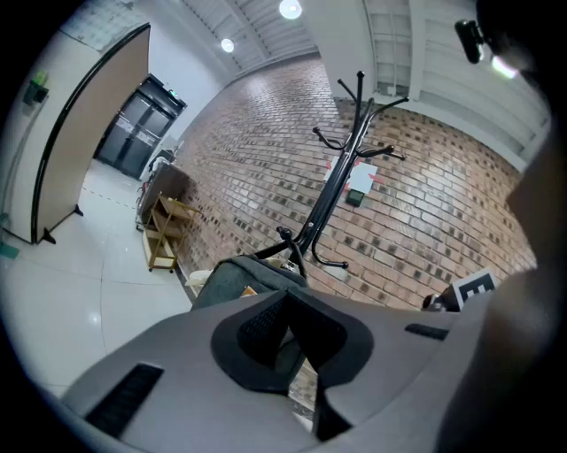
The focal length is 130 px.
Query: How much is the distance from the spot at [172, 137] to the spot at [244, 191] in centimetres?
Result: 413.9 cm
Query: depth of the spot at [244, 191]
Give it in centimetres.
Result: 107.3 cm
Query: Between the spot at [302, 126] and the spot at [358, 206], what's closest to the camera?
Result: The spot at [358, 206]
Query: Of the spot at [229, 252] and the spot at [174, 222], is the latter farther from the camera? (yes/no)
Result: Yes
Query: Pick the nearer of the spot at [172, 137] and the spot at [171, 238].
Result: The spot at [171, 238]
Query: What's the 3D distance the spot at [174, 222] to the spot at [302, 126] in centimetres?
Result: 176.0 cm
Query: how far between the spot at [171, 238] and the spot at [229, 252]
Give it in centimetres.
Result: 113.7 cm
